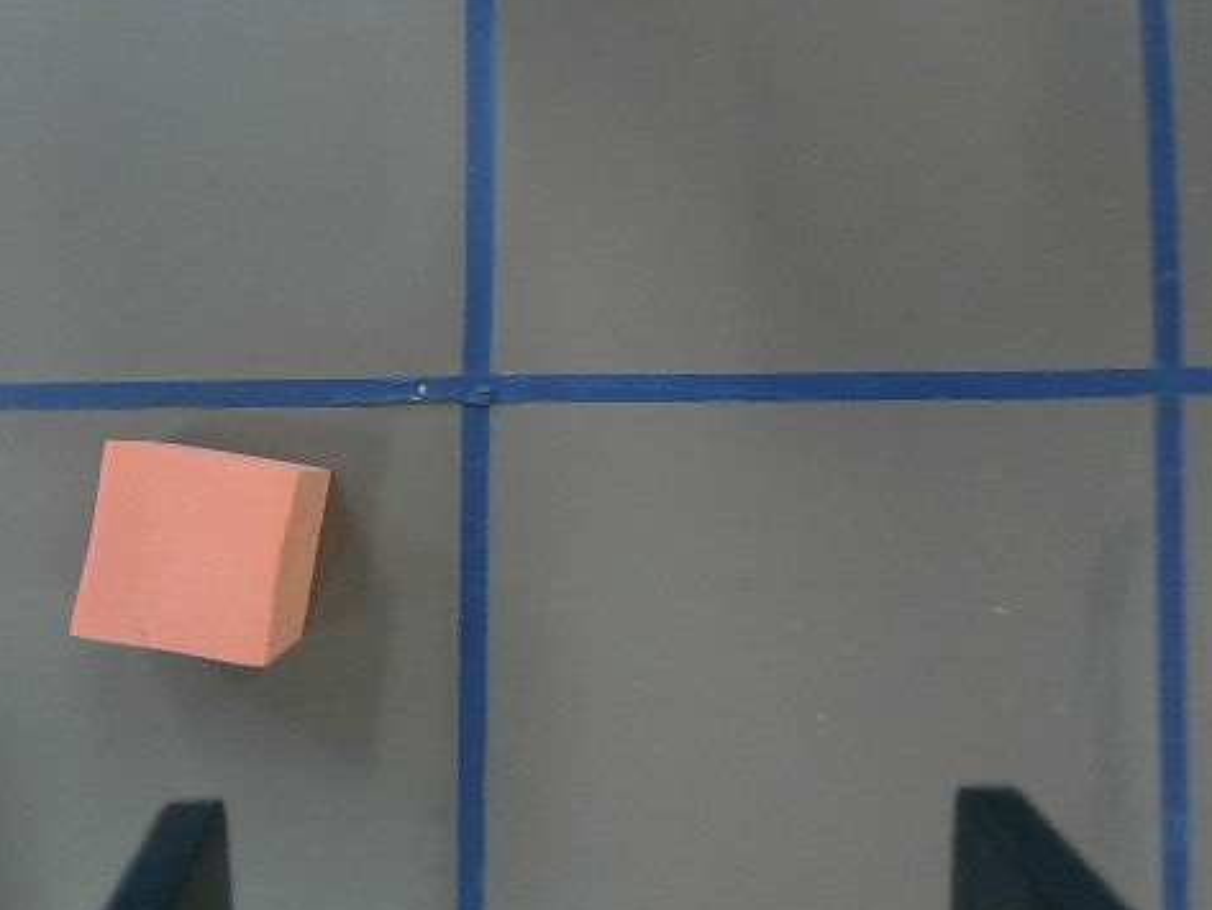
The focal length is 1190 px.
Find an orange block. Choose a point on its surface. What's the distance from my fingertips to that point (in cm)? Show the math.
Where the fingertips would meet: at (583, 822), depth ≈ 16.0 cm
Orange block: at (201, 554), depth ≈ 35.7 cm
Ahead = object depth − fingertip depth = 35.7 − 16.0 = 19.7 cm
Right of the fingertips ≈ -10.0 cm
Down from the fingertips ≈ -1.0 cm
Distance = √(ahead² + right² + down²) = √(19.7² + (-10.0)² + (-1.0)²) = 22.1 cm
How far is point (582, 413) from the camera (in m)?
0.417
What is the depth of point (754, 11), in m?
0.422
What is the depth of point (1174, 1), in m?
0.420
